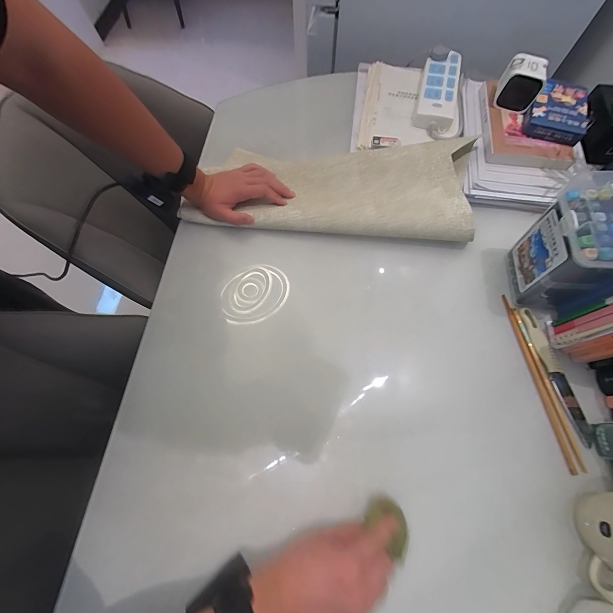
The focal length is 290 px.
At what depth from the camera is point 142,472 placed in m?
0.41

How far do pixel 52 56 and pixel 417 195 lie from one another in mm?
502

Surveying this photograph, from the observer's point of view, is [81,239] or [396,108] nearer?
[81,239]

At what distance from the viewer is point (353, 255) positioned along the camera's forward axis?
1.760 ft

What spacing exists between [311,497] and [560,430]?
0.36 meters

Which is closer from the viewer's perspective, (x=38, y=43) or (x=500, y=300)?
(x=38, y=43)

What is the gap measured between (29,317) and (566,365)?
0.79 metres

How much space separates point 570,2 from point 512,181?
0.34 metres

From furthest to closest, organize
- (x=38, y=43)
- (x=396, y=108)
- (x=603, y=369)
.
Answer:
(x=396, y=108) > (x=603, y=369) > (x=38, y=43)

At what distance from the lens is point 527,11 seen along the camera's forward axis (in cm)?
55.3

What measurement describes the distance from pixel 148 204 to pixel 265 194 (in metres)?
0.32

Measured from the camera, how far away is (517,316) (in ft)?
1.53

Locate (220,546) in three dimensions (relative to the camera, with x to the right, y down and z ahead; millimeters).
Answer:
(-110, 306, 372)

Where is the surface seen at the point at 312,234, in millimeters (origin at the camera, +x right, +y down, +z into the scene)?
(10, -132, 539)

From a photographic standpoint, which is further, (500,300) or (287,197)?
(287,197)

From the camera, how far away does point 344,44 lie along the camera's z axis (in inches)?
38.82

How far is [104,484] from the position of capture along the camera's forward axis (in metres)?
0.40

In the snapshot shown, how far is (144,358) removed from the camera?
47.8 cm

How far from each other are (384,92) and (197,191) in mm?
488

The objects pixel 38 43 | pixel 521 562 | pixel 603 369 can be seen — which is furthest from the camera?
pixel 603 369

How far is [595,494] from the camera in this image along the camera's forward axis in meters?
0.37

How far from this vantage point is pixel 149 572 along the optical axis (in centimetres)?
36.3

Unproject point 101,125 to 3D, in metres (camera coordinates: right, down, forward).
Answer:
(-0.262, -0.231, 0.373)
